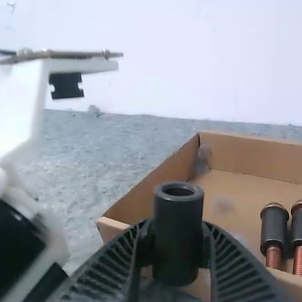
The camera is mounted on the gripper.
Can you tell how far the sleeve @ (177, 230) is from the camera in inches? Round it. Answer in a sentence.

The distance between the lens and the sleeve @ (177, 230) is 4 in.

Is the sleeve @ (177, 230) small enough across to fit a 2 in opening? Write 1 for yes and 0 for no.

1

